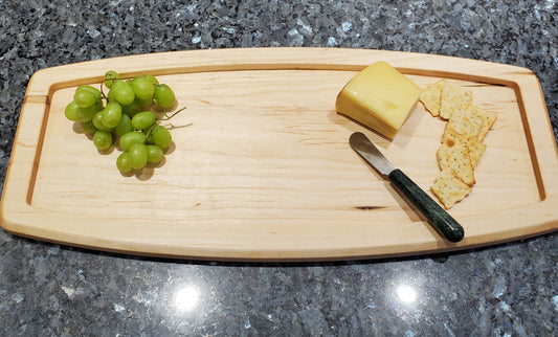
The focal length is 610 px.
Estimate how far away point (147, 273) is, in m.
0.63
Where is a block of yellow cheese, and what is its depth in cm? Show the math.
Pixel: (379, 98)
Edges: (337, 97), (418, 98)
Size in the image = √((418 − 337)² + (98 − 97)²) = 81 px
Actual size ≈ 8.9 cm
Distance from the camera = focal length × actual size / size in the image = 610 × 8.9 / 81 = 67.0 cm
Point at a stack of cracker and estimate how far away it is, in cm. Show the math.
Pixel: (456, 138)
Edges: (454, 86), (458, 201)
Size in the image = √((458 − 454)² + (201 − 86)²) = 115 px
Actual size ≈ 12.7 cm
Distance from the camera = focal length × actual size / size in the image = 610 × 12.7 / 115 = 67.4 cm
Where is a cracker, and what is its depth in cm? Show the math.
Pixel: (456, 161)
Edges: (442, 143), (474, 182)
Size in the image = √((474 − 442)² + (182 − 143)²) = 50 px
Actual size ≈ 5.5 cm
Distance from the camera = focal length × actual size / size in the image = 610 × 5.5 / 50 = 67.1 cm
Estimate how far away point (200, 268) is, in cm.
63.7
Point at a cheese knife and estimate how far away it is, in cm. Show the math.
Pixel: (408, 188)
Edges: (351, 135), (462, 239)
Size in the image = √((462 − 351)² + (239 − 135)²) = 152 px
Actual size ≈ 15.7 cm
Distance from the camera = focal length × actual size / size in the image = 610 × 15.7 / 152 = 63.0 cm
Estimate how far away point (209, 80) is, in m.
0.72
